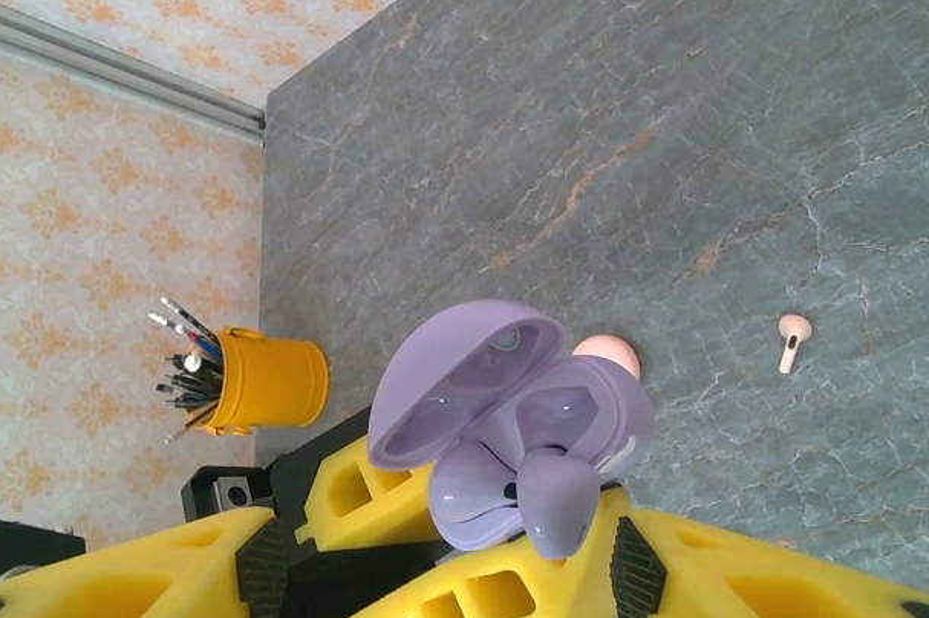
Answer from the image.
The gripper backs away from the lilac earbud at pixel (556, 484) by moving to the left.
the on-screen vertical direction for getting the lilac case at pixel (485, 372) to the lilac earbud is down
